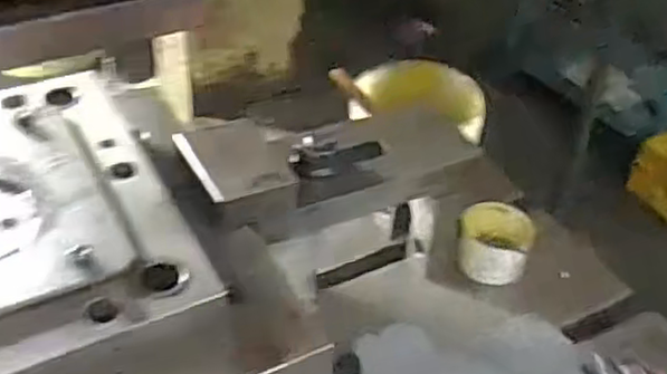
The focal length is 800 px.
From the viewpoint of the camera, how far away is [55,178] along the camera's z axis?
0.555 metres

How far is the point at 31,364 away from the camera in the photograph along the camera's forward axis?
0.453 m

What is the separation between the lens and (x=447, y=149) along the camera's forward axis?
0.713m

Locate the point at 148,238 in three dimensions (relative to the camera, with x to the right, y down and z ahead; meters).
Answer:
(-0.119, 0.033, 0.510)

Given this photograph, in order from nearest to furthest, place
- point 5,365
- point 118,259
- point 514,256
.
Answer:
point 5,365, point 118,259, point 514,256

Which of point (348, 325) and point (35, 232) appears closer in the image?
point (35, 232)

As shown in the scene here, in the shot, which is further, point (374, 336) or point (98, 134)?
point (374, 336)

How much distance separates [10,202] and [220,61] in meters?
0.436

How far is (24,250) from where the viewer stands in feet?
1.641

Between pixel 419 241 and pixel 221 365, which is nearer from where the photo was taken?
pixel 221 365

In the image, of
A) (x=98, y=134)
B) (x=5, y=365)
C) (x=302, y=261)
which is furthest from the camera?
(x=302, y=261)

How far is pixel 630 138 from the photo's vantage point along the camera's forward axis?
93.96 inches

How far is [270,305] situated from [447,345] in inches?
8.24

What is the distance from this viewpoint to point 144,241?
0.507 m

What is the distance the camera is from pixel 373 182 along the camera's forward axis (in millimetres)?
664

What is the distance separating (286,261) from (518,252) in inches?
9.52

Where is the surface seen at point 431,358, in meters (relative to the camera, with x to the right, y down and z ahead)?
(0.081, 0.141, 0.661)

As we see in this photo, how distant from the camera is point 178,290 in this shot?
487 mm

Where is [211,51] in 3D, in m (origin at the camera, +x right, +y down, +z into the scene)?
(-0.142, -0.158, 0.925)

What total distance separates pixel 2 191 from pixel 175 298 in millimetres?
158

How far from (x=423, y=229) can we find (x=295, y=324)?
25.3 cm

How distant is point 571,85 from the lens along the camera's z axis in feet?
8.744

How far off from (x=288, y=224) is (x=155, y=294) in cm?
16.0
